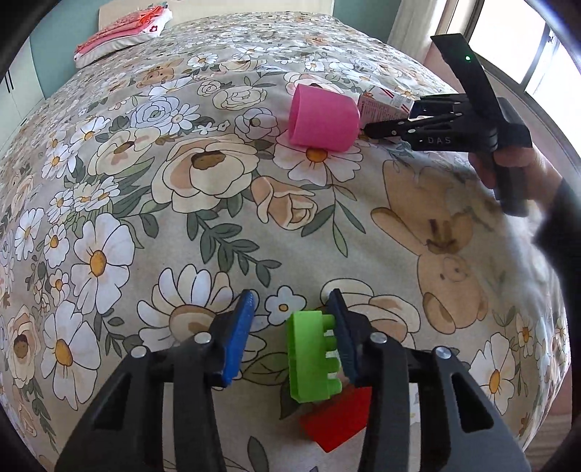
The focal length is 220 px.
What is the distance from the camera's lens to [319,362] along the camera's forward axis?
86 mm

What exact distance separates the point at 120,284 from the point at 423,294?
20.1 centimetres

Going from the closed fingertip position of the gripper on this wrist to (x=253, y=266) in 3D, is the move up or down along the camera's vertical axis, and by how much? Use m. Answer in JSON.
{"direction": "up", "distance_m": 0.020}

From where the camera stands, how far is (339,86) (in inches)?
10.54

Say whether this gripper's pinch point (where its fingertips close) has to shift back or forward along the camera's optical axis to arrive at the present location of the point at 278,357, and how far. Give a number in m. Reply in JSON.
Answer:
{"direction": "back", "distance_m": 0.027}

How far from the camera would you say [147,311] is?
0.11 metres

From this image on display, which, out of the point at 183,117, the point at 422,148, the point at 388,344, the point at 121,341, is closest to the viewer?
the point at 388,344

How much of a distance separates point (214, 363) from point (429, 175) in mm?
229

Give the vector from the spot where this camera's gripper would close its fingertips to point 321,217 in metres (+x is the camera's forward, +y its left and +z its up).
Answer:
(0.023, -0.020, 0.052)

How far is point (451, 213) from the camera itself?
16.4 cm

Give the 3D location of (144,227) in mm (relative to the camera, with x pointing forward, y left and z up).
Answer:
(133, 106, 10)

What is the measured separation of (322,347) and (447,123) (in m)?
0.20

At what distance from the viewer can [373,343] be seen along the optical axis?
71 millimetres

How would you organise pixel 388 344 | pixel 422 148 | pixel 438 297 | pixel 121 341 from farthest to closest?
1. pixel 422 148
2. pixel 438 297
3. pixel 121 341
4. pixel 388 344

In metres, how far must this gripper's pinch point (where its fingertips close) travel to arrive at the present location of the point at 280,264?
0.02

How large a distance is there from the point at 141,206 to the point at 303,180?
130 millimetres

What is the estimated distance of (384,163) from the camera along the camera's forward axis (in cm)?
18.8

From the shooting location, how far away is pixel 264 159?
0.586 feet

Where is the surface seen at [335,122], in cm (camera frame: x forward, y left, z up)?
(16.0, -3.4, 9.6)

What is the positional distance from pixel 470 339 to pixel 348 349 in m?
0.11

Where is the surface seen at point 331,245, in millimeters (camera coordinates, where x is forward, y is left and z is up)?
(141, -25, -3)

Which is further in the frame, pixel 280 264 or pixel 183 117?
pixel 183 117

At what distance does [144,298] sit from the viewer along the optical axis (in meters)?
0.11

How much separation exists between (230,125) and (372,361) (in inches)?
8.79

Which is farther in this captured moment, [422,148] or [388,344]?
[422,148]

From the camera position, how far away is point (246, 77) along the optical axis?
0.803 feet

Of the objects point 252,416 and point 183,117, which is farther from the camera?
point 183,117
